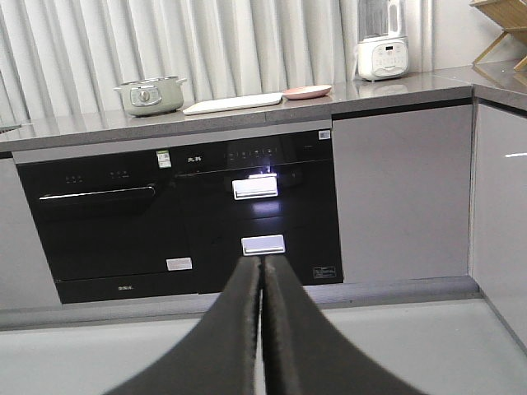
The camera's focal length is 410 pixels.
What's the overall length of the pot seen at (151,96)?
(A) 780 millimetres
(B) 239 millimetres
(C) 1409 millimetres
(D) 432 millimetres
(B)
